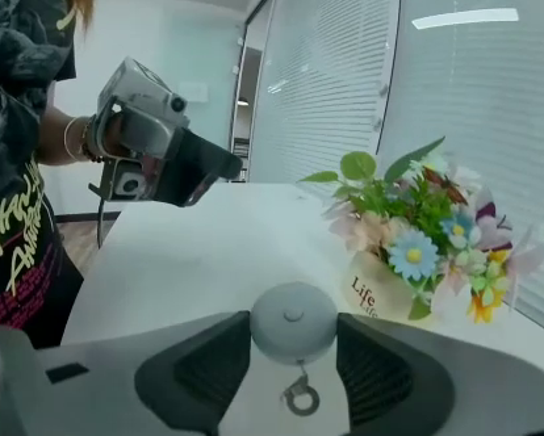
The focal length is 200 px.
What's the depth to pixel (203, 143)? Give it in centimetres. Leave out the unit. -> 18.0
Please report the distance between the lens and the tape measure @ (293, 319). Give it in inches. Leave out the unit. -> 3.6
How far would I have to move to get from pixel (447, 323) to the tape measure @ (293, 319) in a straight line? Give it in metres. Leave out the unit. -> 0.250
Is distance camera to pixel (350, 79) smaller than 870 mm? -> Yes
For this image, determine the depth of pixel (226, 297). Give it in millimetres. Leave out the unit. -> 224
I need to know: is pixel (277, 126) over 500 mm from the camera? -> Yes
